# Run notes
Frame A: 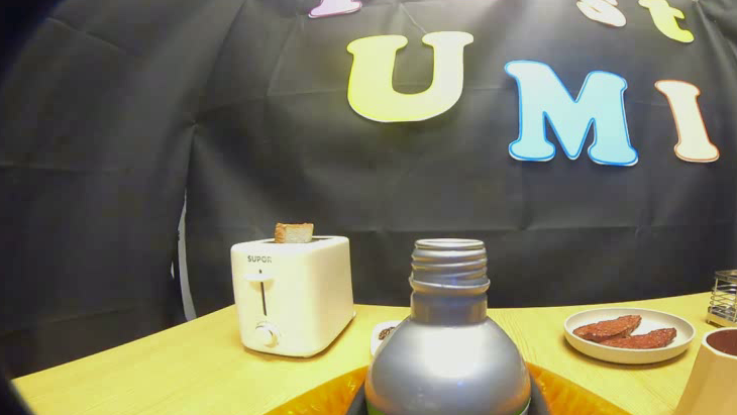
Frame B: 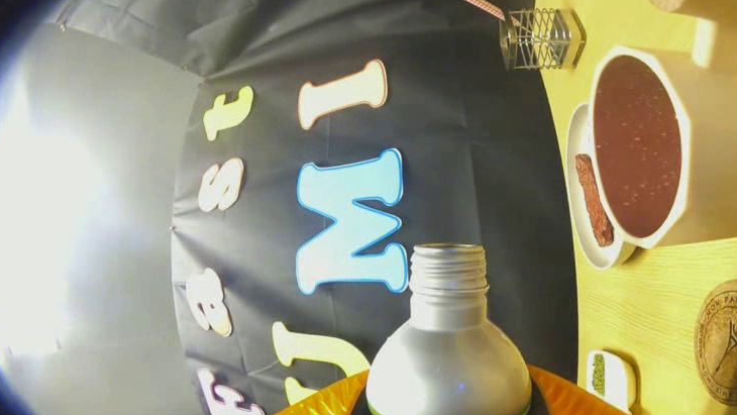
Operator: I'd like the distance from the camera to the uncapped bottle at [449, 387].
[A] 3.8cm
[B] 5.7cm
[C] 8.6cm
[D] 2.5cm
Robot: [C]
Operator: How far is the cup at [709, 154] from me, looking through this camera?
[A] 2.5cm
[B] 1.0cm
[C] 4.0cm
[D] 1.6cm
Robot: [C]
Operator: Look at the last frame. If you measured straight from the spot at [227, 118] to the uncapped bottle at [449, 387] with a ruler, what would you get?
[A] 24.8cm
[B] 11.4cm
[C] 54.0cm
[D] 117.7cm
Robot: [D]
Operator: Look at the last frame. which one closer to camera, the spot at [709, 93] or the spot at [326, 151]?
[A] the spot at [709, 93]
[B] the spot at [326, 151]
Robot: [A]
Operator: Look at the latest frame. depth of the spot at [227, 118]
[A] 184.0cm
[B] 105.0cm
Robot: [B]
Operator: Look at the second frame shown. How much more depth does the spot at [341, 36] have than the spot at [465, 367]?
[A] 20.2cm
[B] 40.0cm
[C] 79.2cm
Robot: [C]
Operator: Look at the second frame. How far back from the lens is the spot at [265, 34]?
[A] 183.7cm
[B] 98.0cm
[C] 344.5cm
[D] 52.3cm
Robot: [B]
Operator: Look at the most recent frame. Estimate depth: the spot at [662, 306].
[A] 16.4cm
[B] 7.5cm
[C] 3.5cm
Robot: [A]
